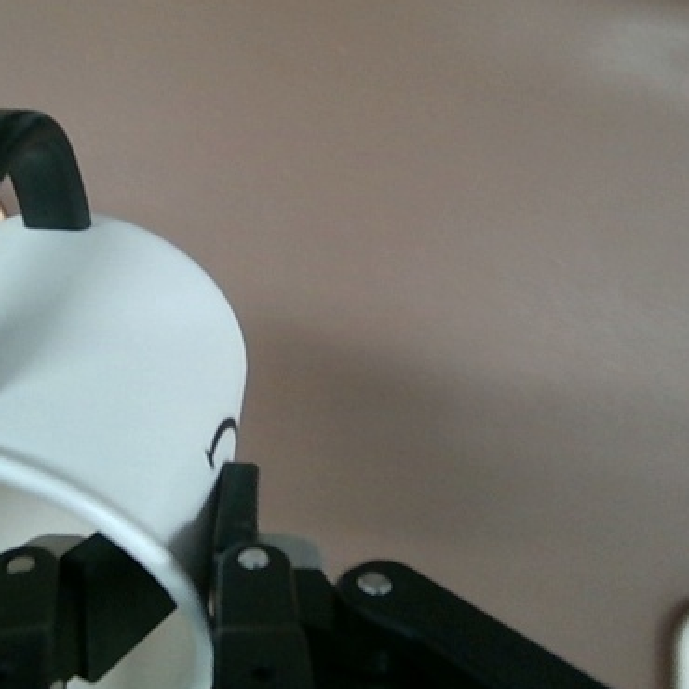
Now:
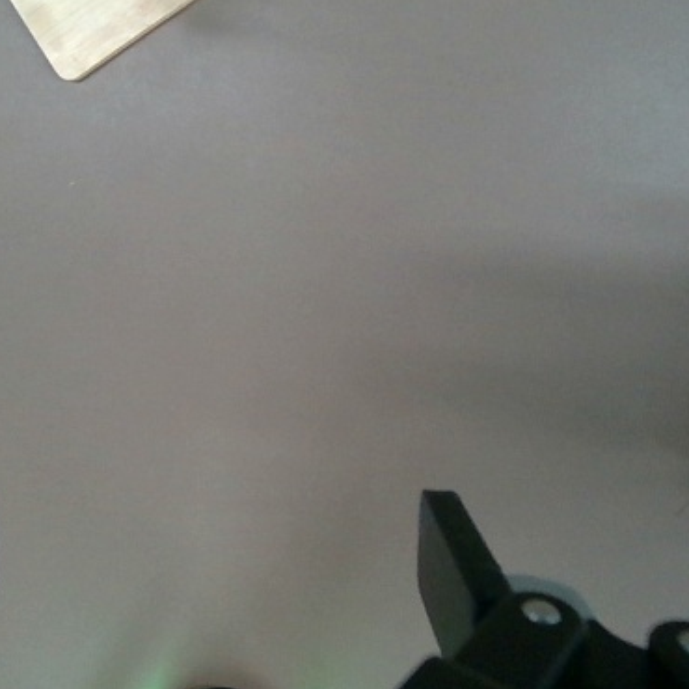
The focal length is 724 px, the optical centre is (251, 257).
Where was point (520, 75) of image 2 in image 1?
[394, 356]
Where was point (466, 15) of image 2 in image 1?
[327, 283]
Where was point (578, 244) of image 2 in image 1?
[475, 571]
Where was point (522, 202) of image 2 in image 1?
[404, 516]
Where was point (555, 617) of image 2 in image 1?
on the gripper
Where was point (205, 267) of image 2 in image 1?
out of view
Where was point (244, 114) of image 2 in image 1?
hidden
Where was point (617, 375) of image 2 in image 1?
out of view
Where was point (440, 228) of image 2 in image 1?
hidden
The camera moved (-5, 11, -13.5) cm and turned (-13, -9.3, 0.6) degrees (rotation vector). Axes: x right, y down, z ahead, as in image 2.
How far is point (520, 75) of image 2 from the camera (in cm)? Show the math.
Same point in image 1: (394, 356)
Lens distortion: small
With the camera's turn undone = (394, 356) rotated by (13, 9.3, -0.6) degrees = (521, 189)
Shift in y = 189 − 75 = 114 px
Pixels from centre = 189 − 257 = -68 px
Depth = (focal length × move down − pixels from centre × move ahead) / shift = (724 × 11 − (-68) × (-13.5)) / 114 = (7964 − 918) / 114 = 7046 / 114 = 61.8 cm
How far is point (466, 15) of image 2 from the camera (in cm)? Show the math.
Same point in image 1: (327, 283)
Lens distortion: small
With the camera's turn undone = (327, 283) rotated by (13, 9.3, -0.6) degrees = (451, 113)
Shift in y = 113 − 15 = 98 px
Pixels from centre = 113 − 257 = -144 px
Depth = (focal length × move down − pixels from centre × move ahead) / shift = (724 × 11 − (-144) × (-13.5)) / 98 = (7964 − 1944) / 98 = 6020 / 98 = 61.4 cm
